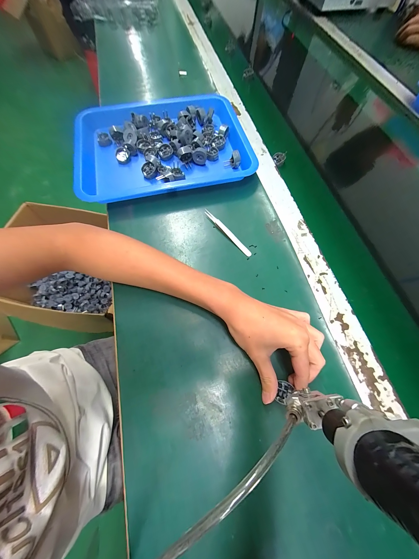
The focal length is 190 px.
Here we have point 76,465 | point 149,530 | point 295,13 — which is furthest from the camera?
point 295,13

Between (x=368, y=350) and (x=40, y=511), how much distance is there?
1.420 feet

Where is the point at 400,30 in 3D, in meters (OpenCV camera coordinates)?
(0.620, -0.805, 0.611)

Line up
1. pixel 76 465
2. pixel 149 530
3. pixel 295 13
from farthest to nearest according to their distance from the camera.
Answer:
pixel 295 13, pixel 76 465, pixel 149 530

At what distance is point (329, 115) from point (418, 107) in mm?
759

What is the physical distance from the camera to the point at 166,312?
0.271 m

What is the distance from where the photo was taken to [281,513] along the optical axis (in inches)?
7.88

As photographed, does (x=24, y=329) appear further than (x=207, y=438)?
Yes

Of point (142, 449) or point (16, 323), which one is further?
point (16, 323)

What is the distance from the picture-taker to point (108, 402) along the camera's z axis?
1.205 ft

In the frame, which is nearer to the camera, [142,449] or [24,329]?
[142,449]

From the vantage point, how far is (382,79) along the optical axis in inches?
22.14

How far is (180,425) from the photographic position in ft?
0.739

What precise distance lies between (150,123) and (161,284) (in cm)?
39.5

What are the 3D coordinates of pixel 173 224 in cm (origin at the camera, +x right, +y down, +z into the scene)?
(-6.3, -9.6, 33.0)

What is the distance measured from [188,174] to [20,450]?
0.465 m

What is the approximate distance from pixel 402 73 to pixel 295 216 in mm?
855

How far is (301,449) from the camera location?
0.717 feet

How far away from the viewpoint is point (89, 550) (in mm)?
729

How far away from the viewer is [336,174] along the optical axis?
1.097 metres

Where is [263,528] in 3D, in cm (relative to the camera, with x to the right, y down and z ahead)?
(5.6, 26.0, 19.7)

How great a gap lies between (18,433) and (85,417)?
0.148 meters

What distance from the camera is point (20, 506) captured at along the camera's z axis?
197 millimetres
